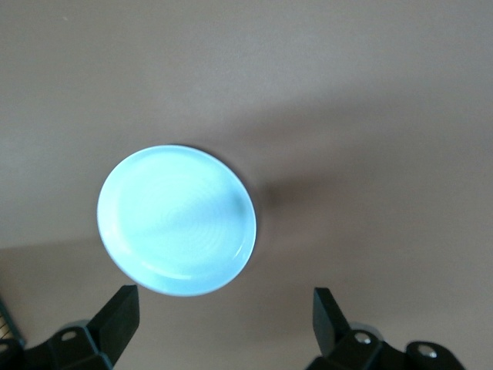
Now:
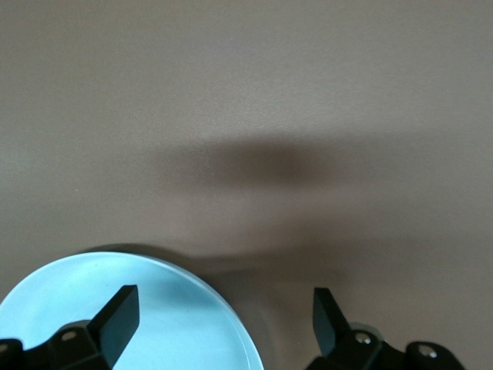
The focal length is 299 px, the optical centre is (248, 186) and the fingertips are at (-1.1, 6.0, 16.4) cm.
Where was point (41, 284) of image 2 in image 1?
[126, 169]
